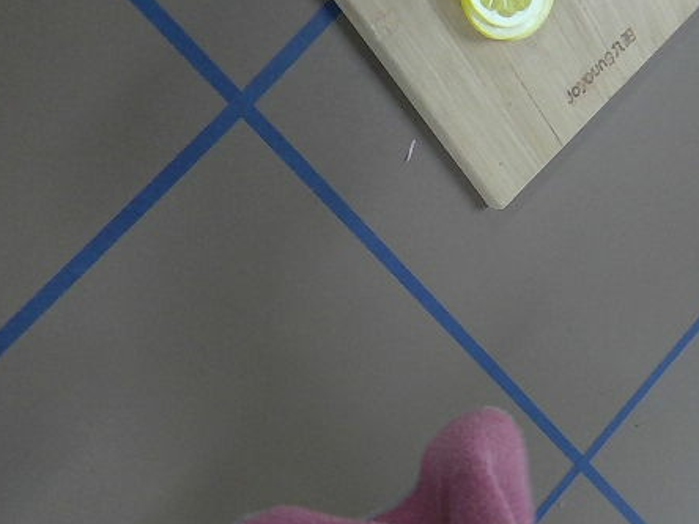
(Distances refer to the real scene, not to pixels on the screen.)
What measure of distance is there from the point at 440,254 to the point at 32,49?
0.27 meters

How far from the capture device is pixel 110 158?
1.350ft

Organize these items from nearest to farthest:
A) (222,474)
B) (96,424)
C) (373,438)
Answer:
1. (96,424)
2. (222,474)
3. (373,438)

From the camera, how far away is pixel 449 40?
0.45 m

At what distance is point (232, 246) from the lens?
0.45m

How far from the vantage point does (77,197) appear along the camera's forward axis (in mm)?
410

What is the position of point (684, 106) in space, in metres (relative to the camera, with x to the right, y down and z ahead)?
(0.256, -0.120, 0.547)

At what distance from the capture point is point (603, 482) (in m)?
0.60

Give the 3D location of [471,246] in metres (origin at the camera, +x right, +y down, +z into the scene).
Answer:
(0.085, -0.011, 0.505)

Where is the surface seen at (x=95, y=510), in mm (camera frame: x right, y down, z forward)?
(-151, 149, 446)

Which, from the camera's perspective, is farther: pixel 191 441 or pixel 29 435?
pixel 191 441

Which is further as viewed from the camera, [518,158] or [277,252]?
[518,158]

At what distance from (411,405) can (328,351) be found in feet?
0.26

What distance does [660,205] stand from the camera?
55.8 cm

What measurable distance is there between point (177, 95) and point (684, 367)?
18.17 inches

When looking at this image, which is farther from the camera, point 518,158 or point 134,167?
point 518,158

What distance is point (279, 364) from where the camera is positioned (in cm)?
47.0

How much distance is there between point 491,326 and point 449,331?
1.38 inches

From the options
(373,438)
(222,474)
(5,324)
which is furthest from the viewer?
(373,438)

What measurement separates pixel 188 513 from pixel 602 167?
0.37m

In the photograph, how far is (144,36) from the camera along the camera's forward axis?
40.6 cm

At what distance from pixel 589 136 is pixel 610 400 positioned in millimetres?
216

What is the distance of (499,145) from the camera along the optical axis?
18.93 inches
